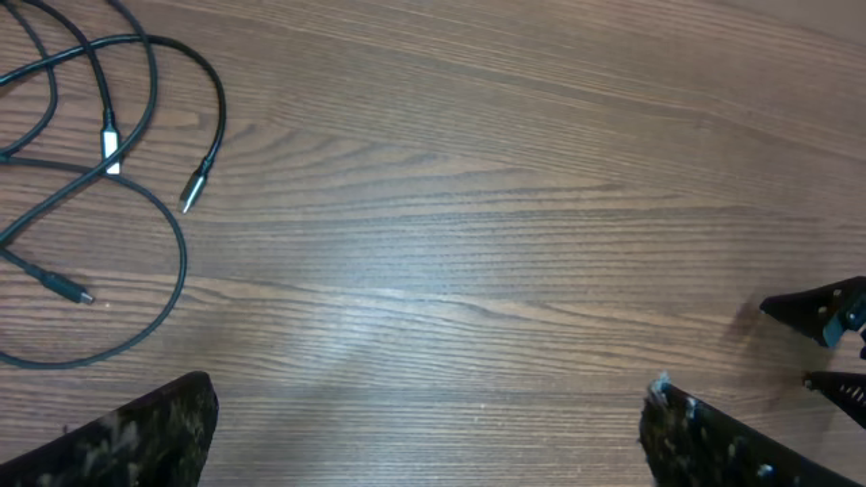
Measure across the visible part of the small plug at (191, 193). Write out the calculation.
Actual size: about 3.1 cm
Opposite edges: (181, 211), (203, 173)
Size in the image = sqrt((203 - 181)^2 + (211 - 173)^2) = 44 px
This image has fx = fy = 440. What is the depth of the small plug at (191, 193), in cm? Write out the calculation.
Distance = focal length * actual size / size in the image = 440 * 3.1 / 44 = 31.0 cm
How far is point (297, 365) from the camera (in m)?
0.313
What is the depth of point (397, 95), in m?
0.379
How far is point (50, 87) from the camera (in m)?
0.303
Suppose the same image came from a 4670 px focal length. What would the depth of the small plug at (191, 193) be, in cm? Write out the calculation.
Distance = focal length * actual size / size in the image = 4670 * 3.1 / 44 = 329.0 cm
